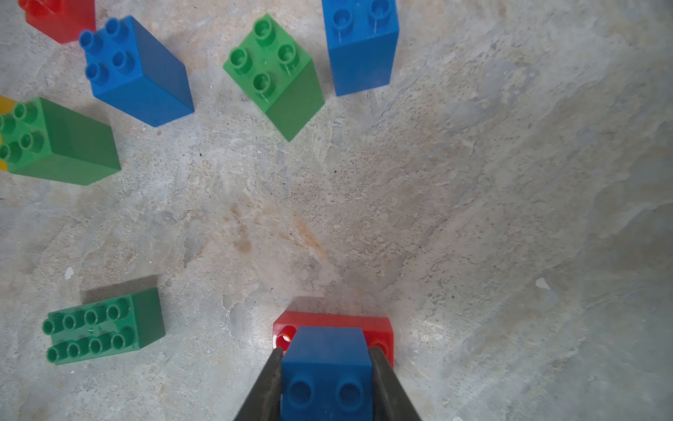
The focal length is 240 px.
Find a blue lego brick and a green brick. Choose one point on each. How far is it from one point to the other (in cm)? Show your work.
Blue lego brick: pixel (136, 76), depth ≈ 11.8 cm
Green brick: pixel (270, 66), depth ≈ 10.8 cm
Difference across the image ≈ 6.9 cm
Depth difference = 11.8 - 10.8 = 1.0 cm
Total distance = sqrt(difference across the image^2 + depth difference^2) = sqrt(6.9^2 + 1.0^2) = 7.0 cm
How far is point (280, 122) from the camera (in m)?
0.12
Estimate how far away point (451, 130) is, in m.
0.13
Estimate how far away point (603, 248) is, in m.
0.12
